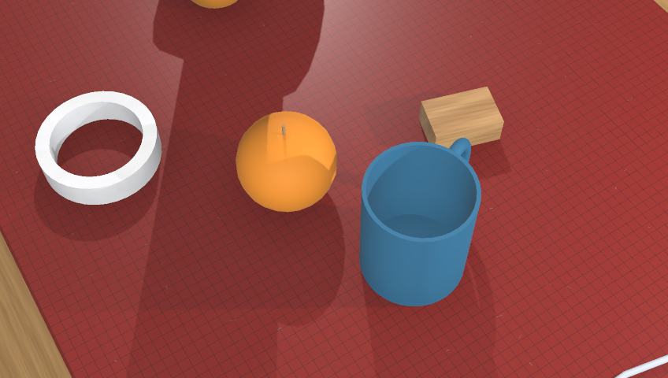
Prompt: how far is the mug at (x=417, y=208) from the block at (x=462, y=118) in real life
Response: 9.0 centimeters.

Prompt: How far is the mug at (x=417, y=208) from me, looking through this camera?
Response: 70.9 centimeters.

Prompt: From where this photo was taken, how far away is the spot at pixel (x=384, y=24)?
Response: 83.4 centimeters.

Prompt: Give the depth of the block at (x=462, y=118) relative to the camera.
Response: 74.3 centimeters.

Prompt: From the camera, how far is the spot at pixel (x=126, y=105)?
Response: 75.4 centimeters.

